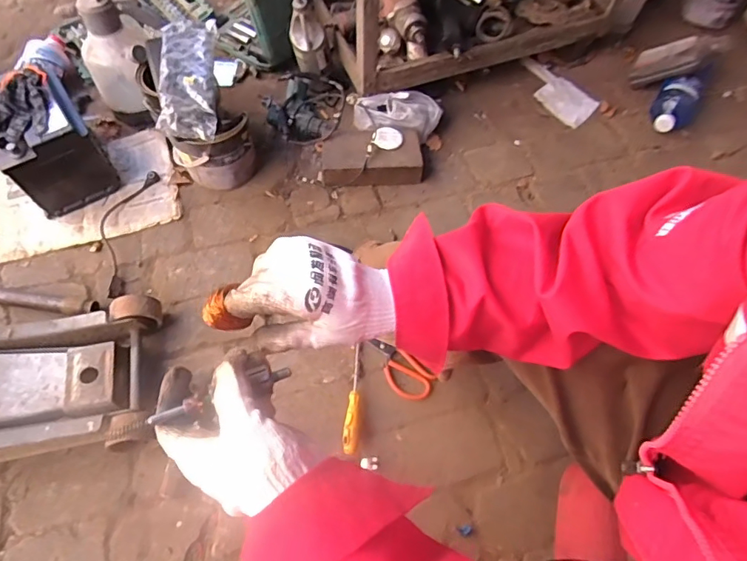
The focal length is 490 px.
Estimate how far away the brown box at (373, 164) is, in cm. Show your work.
Edge pixels: (321, 159), (423, 156)
Actual size ≈ 23.7 cm
Apparent size = √((423 - 321)² + (159 - 156)²) = 102 px
Distance from the camera = focal length · actual size / apparent size = 490 · 23.7 / 102 = 113.9 cm
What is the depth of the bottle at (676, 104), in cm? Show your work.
Edge pixels: (693, 75), (661, 133)
Actual size ≈ 16.9 cm
Apparent size = √((693 - 661)² + (133 - 75)²) = 66 px
Distance from the camera = focal length · actual size / apparent size = 490 · 16.9 / 66 = 125.5 cm
